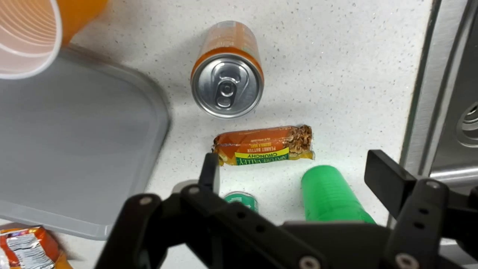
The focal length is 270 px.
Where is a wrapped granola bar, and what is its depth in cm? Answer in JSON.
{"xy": [257, 146], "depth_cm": 32.9}
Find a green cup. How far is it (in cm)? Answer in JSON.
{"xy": [331, 194], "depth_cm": 32.7}
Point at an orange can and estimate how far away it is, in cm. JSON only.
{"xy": [226, 82], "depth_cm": 20.1}
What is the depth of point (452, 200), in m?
0.110
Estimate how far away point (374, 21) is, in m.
0.278
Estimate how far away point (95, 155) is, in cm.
36.3
